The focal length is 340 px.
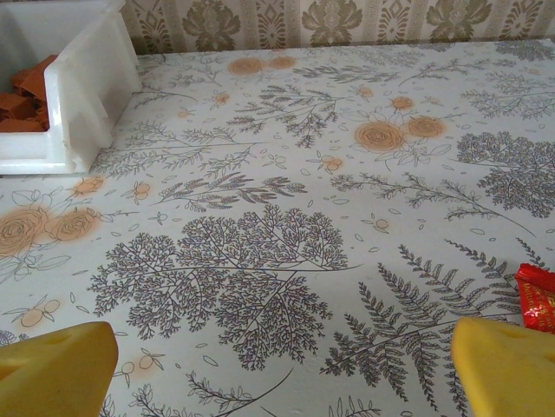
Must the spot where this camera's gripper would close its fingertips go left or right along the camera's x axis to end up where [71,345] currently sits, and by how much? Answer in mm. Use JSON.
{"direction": "left", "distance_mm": 49}

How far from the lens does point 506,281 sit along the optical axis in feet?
0.621

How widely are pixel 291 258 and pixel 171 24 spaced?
34.3cm

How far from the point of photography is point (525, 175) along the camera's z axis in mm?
242

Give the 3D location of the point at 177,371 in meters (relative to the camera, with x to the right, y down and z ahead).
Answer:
(-0.051, 0.081, 0.168)

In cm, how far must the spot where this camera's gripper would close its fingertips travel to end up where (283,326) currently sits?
9.1

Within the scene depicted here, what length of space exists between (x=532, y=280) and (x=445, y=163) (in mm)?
110

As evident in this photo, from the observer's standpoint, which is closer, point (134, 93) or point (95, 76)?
point (95, 76)

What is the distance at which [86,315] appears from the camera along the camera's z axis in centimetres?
19.0

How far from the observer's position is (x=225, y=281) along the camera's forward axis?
0.200 metres

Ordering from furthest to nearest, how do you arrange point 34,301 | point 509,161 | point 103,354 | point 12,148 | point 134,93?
point 134,93 > point 509,161 > point 12,148 > point 34,301 > point 103,354

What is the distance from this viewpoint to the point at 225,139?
0.949ft

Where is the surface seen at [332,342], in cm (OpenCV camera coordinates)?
(2.7, 6.9, 17.3)

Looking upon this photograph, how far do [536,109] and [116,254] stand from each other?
35.8cm

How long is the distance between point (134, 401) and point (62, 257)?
0.362ft

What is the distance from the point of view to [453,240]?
21.0 centimetres

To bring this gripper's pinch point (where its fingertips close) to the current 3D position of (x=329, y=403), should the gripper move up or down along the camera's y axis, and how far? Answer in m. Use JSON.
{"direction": "down", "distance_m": 0.054}

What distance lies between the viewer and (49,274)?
210 mm

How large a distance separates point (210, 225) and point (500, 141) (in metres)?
0.236

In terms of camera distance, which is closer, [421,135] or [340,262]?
[340,262]

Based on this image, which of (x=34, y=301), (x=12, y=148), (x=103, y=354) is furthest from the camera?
(x=12, y=148)

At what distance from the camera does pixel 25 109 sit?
0.287 metres

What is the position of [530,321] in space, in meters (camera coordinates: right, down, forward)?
(0.121, 0.054, 0.162)

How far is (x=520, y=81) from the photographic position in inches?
12.75

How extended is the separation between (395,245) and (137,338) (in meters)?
0.158

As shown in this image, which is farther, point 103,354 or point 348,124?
point 348,124

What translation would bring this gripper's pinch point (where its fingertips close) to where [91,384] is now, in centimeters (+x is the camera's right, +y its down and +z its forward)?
(-4.8, 0.8, -1.0)
